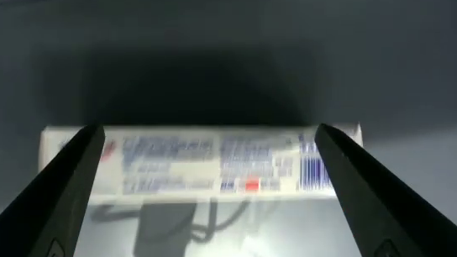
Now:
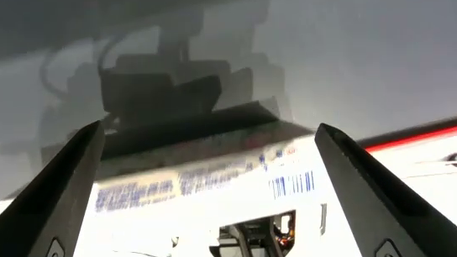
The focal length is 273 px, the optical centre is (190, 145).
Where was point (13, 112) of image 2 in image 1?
hidden
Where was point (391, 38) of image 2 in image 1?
hidden
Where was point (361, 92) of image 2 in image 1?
hidden
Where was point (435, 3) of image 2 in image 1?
[445, 178]
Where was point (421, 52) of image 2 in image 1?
hidden
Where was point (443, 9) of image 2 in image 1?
[453, 183]
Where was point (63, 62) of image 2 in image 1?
[102, 204]
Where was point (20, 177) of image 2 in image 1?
out of view
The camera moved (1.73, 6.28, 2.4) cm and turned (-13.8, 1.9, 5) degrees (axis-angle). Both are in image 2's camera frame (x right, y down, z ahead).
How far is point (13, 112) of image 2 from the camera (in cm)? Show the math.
Match in image 1: hidden, so can't triangulate
Estimated depth: about 20.7 cm
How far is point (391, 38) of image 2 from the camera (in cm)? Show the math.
Match in image 1: hidden, so can't triangulate
Estimated depth: about 21.0 cm
